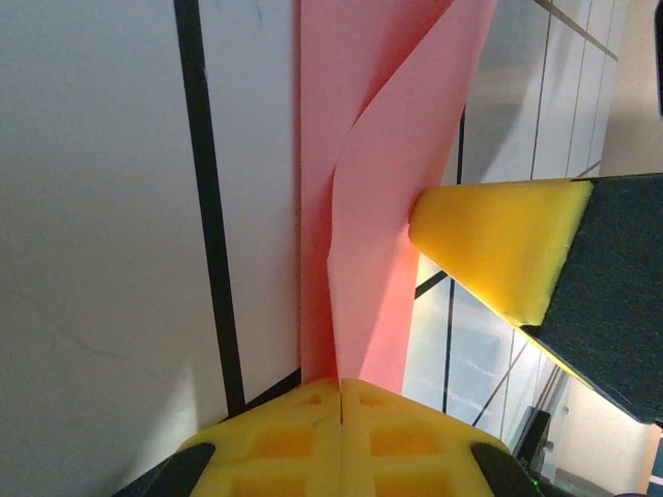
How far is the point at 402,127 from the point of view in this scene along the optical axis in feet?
0.331

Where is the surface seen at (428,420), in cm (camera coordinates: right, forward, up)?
(1.7, 7.1, -3.0)

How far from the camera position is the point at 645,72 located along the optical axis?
44.7 cm

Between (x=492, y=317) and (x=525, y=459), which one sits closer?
(x=492, y=317)

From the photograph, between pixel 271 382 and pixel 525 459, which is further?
pixel 525 459

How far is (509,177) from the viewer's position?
0.613 ft

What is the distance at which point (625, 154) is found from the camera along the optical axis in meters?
0.475

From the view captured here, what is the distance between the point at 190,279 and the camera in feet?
0.211

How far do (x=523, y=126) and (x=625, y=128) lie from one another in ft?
1.260

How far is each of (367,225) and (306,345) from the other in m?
0.031

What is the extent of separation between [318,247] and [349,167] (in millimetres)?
19

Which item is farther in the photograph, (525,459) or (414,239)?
(525,459)

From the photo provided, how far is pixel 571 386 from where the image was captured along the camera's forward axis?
1.941ft

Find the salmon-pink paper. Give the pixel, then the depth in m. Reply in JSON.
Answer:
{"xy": [373, 186], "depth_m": 0.096}

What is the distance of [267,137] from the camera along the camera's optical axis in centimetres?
7.2

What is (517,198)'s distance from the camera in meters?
0.091

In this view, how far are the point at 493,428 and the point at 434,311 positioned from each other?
152mm

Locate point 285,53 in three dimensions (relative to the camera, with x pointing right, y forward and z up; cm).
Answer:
(-0.8, 7.1, 3.5)
